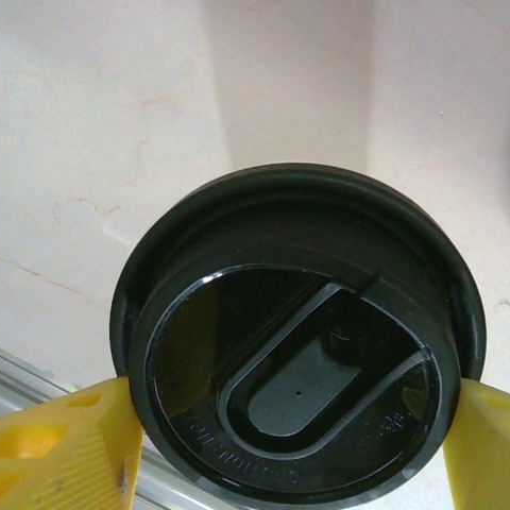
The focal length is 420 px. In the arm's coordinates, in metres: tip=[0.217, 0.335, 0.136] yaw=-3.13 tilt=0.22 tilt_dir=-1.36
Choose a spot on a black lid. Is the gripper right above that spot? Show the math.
Black lid: at (298, 332)
Going straight down, the gripper lands at: (294, 404)
Error right in the picture: about 0.001 m
Error up in the picture: about 0.018 m
Picture right, in the arm's axes = (cos(yaw), sin(yaw)) = (cos(-3.13), sin(-3.13)) = (-1.000, -0.012)
Picture up, in the arm's axes = (-sin(yaw), cos(yaw)) = (0.012, -1.000)
Move = error right * picture right + error up * picture up = 0.001 * (-1.000, -0.012) + 0.018 * (0.012, -1.000) = (-0.001, -0.018) m
New position = tip + move = (0.217, 0.335) + (-0.001, -0.018) = (0.216, 0.317) m
Length of the move = sqrt((-0.001)^2 + (-0.018)^2) = 0.018 m
Lined up (within 0.02 m)? 0.018 < 0.02, so yes
